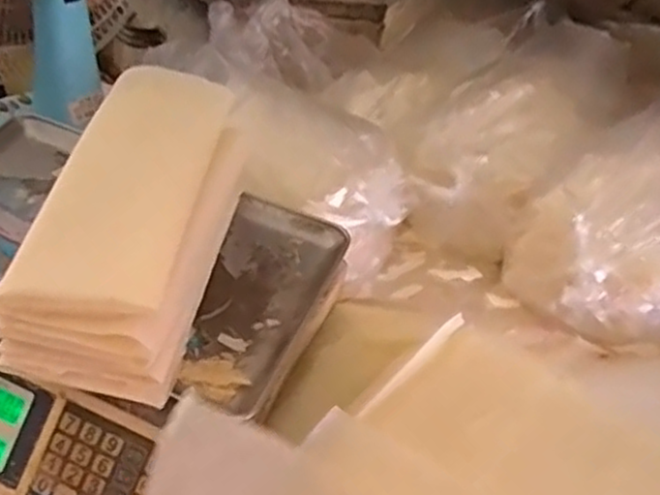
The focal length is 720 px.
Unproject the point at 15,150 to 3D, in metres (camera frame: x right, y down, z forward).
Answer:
(-0.290, -0.089, 0.647)

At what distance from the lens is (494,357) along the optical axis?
0.643 m

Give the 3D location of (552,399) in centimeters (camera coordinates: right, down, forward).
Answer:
(17.5, 12.6, 61.4)

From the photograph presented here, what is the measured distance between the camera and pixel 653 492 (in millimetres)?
557

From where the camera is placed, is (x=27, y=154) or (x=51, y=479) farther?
(x=27, y=154)

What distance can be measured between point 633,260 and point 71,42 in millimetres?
598

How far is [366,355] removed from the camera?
679 mm

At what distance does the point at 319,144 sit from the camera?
698 mm

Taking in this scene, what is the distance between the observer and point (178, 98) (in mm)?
601

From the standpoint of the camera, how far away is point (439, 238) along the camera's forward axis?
803 mm

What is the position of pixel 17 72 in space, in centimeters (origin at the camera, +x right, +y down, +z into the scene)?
(-40.7, -22.6, 93.1)

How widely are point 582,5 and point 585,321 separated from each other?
46.74 inches

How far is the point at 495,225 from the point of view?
0.794 meters

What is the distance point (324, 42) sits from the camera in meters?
0.964

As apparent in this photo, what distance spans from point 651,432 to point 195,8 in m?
0.719

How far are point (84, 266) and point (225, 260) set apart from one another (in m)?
0.175

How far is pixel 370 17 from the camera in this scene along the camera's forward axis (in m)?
1.064

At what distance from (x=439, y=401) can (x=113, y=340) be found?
28.7 cm
